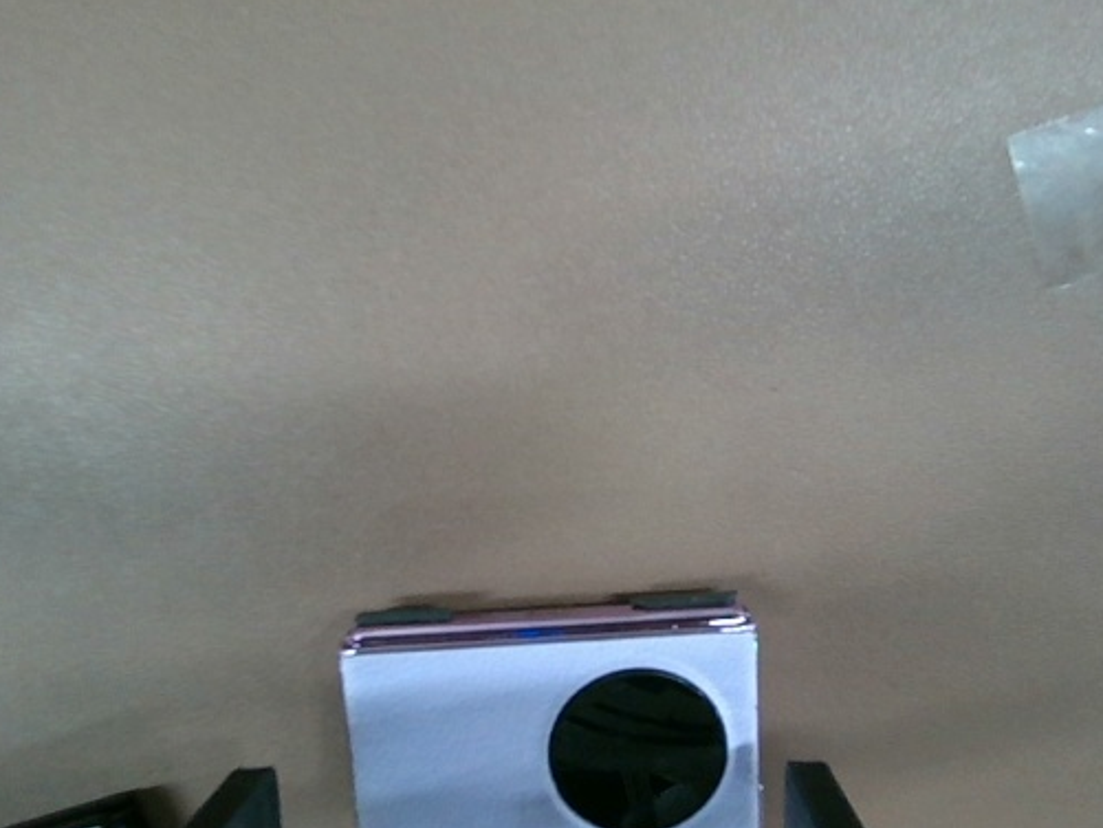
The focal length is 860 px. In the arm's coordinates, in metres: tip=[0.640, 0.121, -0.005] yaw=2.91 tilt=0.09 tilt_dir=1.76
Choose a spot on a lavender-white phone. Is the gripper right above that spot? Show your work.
Lavender-white phone: at (551, 802)
Spot straight below the gripper: (536, 781)
Offset right in the image ≈ 0.003 m
Offset up in the image ≈ 0.002 m
Image right, in the arm's axes = (cos(yaw), sin(yaw)) = (cos(2.91), sin(2.91)) = (-0.973, 0.230)
Image up, in the arm's axes = (-sin(yaw), cos(yaw)) = (-0.230, -0.973)
Move = offset right · image right + offset up · image up = 0.003 · (-0.973, 0.230) + 0.002 · (-0.230, -0.973) = (-0.003, -0.001) m
New position = tip + move = (0.640, 0.121) + (-0.003, -0.001) = (0.637, 0.120) m
Distance to move = √((-0.003)² + (-0.001)²) = 0.003 m
Lined up (within 0.02 m)? 0.003 < 0.02, so yes
